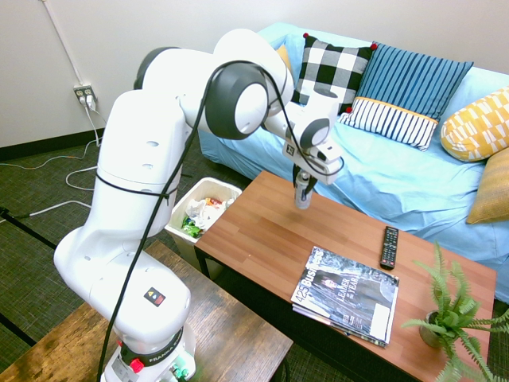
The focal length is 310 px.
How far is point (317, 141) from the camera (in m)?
0.80
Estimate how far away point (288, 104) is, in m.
0.60
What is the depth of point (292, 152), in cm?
99.1
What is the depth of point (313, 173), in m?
0.95
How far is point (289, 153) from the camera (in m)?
1.00
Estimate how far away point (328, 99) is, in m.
0.80
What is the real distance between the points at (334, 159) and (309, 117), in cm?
16.4
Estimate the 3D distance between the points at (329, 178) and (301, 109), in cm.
22.5
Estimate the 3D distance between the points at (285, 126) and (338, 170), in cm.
22.8
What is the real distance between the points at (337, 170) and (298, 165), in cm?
13.9
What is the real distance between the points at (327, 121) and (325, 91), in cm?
8.1
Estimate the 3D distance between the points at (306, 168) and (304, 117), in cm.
22.5
